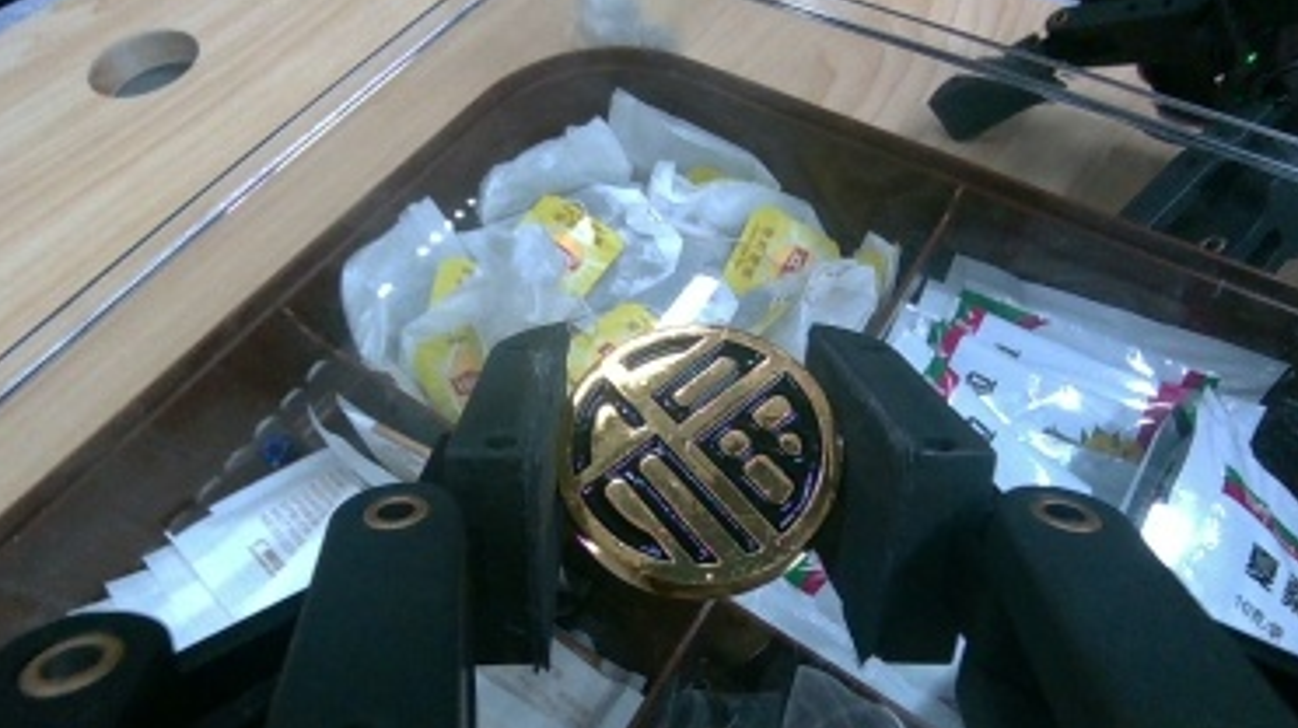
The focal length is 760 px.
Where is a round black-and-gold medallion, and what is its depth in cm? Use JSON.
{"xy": [701, 460], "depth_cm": 9.5}
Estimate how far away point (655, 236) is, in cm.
22.4
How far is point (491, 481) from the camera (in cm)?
7.5
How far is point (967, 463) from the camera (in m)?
0.074
